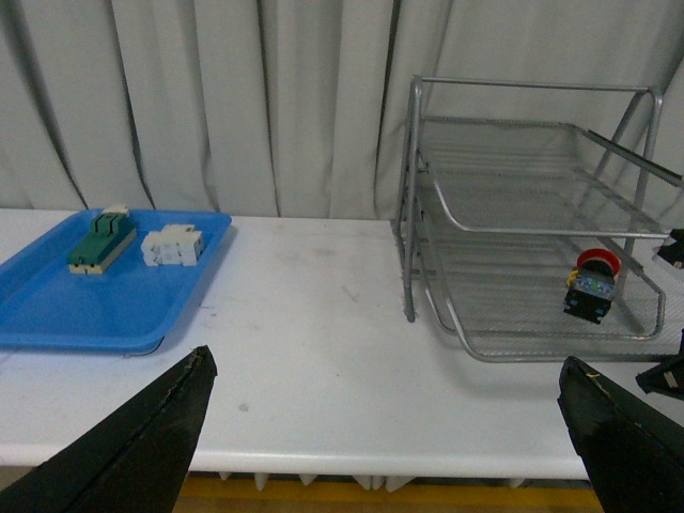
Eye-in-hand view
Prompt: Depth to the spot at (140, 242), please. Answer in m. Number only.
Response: 0.679

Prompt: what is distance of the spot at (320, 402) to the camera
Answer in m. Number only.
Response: 0.418

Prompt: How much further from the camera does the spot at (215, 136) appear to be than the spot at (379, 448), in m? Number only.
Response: 0.295

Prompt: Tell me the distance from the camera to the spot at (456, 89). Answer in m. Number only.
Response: 0.628

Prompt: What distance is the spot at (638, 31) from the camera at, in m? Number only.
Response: 0.586

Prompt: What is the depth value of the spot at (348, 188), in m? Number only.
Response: 0.721

